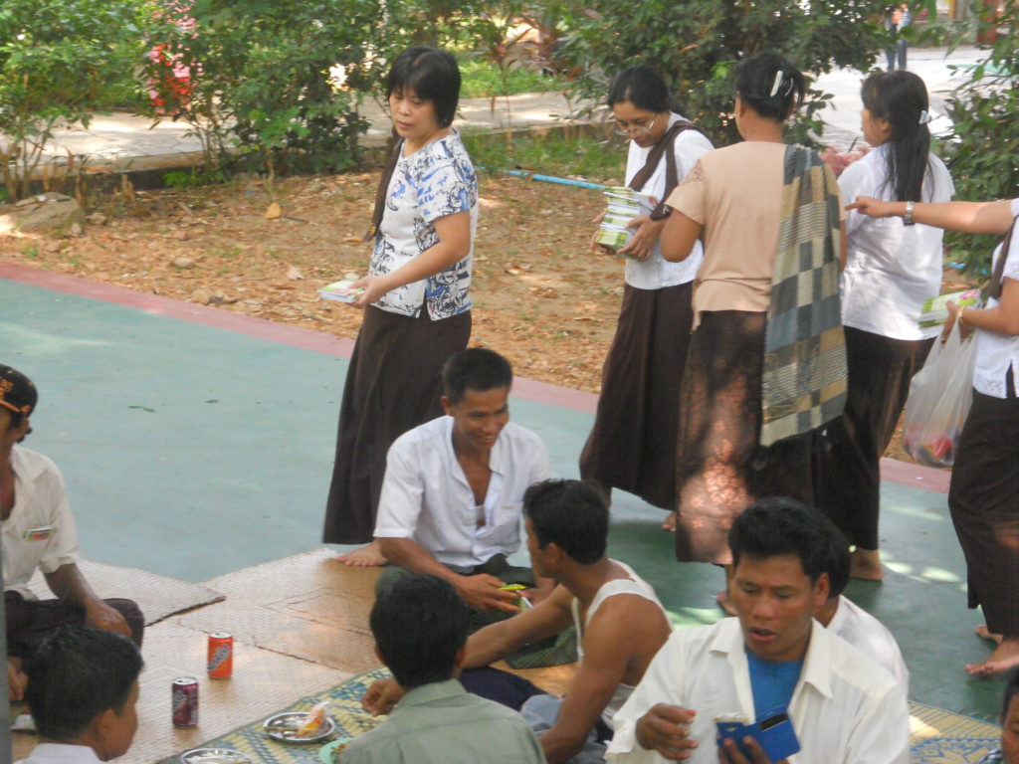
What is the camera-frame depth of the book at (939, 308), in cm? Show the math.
Edge pixels: (919, 318), (981, 297)
Real size across the view ≈ 17.4 cm
Size in the image = √((981 - 919)² + (318 - 297)²) = 65 px
Focal length ≈ 2270 px
Distance from the camera = focal length × real size / size in the image = 2270 × 17.4 / 65 = 607.7 cm
